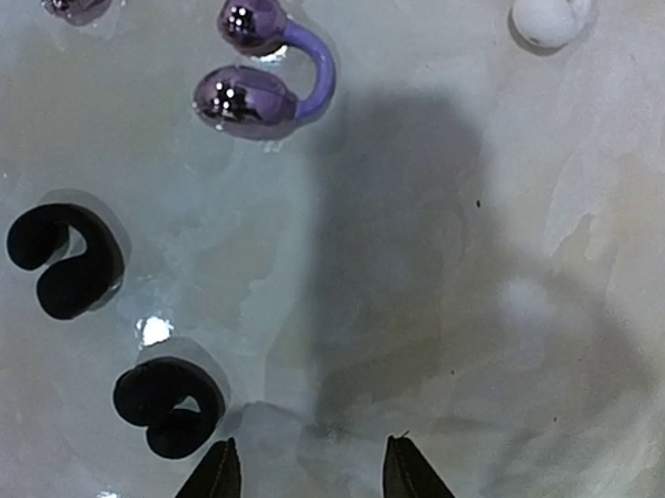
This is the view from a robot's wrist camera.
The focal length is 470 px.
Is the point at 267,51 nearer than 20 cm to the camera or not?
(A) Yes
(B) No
(A)
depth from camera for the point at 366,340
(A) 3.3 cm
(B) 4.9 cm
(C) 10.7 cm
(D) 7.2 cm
(C)
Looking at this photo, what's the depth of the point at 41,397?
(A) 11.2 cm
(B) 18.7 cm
(A)
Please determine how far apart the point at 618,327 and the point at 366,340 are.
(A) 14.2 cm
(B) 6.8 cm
(B)
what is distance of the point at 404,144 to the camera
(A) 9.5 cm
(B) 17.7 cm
(A)
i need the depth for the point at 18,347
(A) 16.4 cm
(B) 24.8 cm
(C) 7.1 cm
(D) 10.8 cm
(D)
